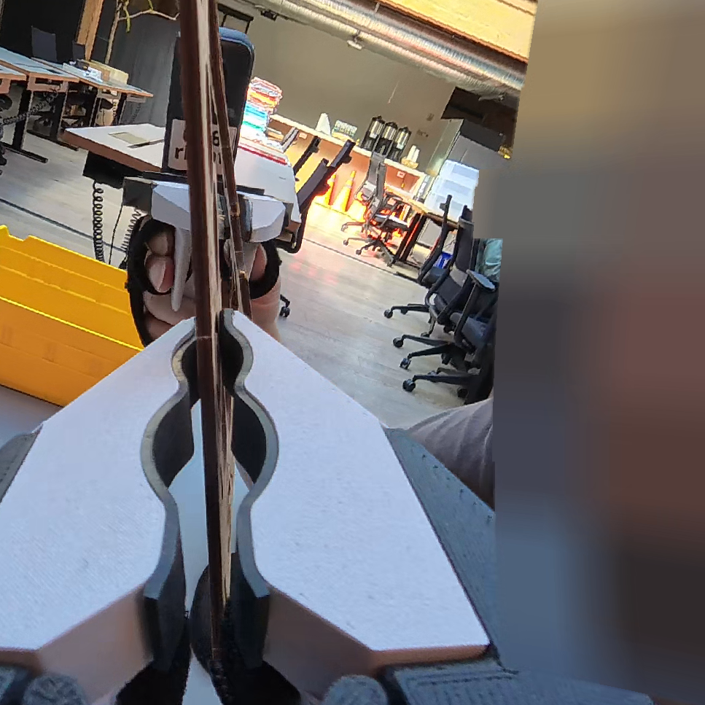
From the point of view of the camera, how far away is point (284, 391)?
0.342 ft

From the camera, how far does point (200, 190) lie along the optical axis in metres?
0.096

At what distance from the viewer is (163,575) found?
0.223ft

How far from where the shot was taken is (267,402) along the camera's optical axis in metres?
0.101

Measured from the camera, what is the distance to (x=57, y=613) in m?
0.061

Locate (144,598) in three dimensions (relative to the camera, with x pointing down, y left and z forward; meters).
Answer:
(0.029, 0.025, 0.065)

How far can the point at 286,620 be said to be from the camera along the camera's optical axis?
0.222 ft

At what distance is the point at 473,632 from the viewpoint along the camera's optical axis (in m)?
0.069

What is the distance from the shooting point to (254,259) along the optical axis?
0.908ft

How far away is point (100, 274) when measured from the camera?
2.339 feet
